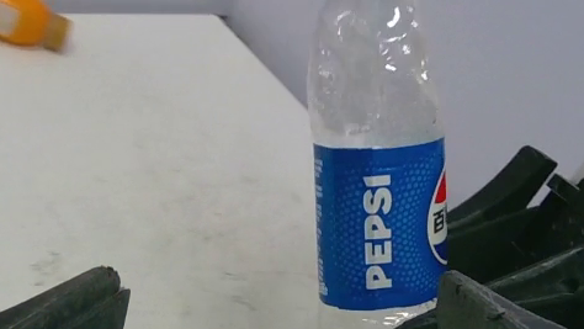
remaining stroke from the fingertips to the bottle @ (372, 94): 10.2 centimetres.
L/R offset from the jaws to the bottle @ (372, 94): 3.7 centimetres right.
